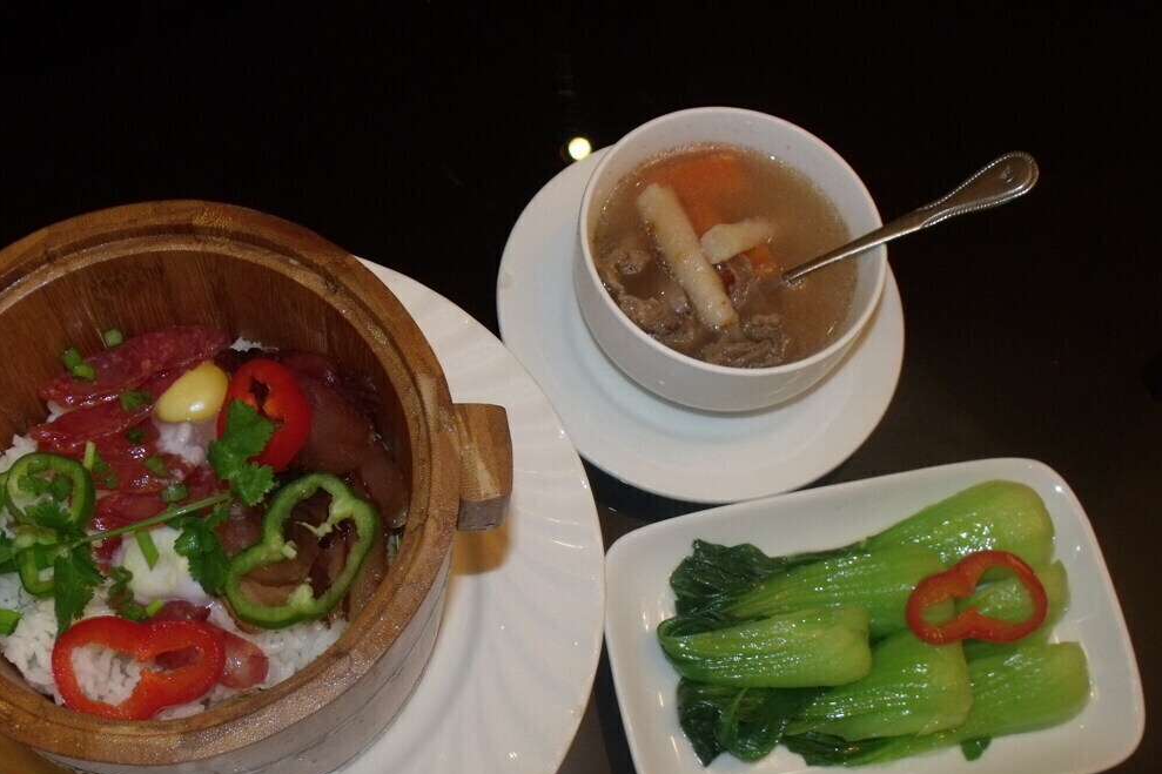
> Checking: how far is the metal spoon from my camera right now? Roughly is fine.
About 51 centimetres from the camera.
